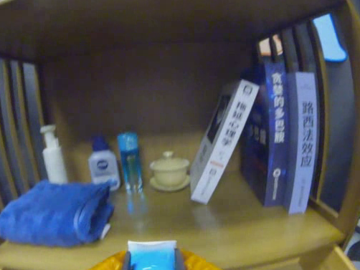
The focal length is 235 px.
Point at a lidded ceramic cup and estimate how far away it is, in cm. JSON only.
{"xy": [169, 170], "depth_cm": 45.0}
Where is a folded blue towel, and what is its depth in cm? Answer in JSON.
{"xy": [55, 214], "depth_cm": 30.0}
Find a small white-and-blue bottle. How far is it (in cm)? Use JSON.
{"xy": [103, 163], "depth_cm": 48.8}
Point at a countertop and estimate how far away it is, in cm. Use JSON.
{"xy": [234, 228], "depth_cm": 31.8}
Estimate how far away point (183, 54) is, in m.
0.480
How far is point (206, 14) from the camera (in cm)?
29.1
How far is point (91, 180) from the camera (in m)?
0.570
